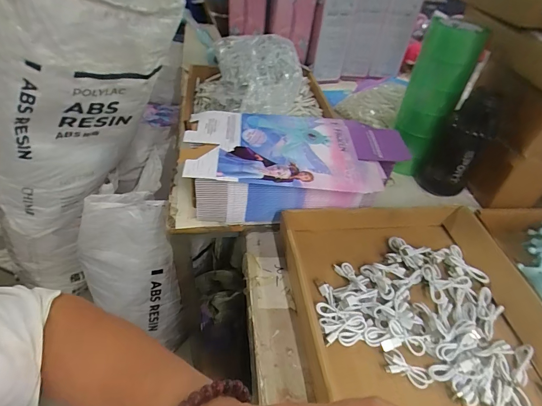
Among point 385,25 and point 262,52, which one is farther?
point 385,25

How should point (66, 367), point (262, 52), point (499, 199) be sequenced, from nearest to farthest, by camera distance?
point (66, 367) → point (499, 199) → point (262, 52)

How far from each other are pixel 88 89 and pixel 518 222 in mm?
940

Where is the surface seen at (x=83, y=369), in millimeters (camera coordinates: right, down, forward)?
(-148, 131, 269)

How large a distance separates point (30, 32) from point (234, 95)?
16.29 inches

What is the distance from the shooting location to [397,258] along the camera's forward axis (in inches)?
23.59

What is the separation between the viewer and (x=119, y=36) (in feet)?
2.313

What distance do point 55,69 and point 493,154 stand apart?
918 millimetres

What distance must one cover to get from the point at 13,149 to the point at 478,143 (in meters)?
0.995

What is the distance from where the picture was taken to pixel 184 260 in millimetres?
699

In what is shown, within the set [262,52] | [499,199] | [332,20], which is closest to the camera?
[499,199]

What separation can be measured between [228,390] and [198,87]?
976 millimetres

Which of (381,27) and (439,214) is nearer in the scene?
(439,214)

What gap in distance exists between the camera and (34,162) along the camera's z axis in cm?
80.3

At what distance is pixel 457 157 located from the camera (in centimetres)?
71.8

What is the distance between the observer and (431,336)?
1.641 feet

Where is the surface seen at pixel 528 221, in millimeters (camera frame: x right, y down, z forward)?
(515, 37, 683)

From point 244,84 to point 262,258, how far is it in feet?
1.460

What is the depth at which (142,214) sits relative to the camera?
0.768 meters

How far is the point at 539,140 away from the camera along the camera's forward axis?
62.5 cm

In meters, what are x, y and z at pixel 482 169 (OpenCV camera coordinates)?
(0.472, -0.074, 0.761)

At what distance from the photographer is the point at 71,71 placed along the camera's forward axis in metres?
0.692

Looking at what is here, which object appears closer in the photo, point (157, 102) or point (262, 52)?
point (262, 52)
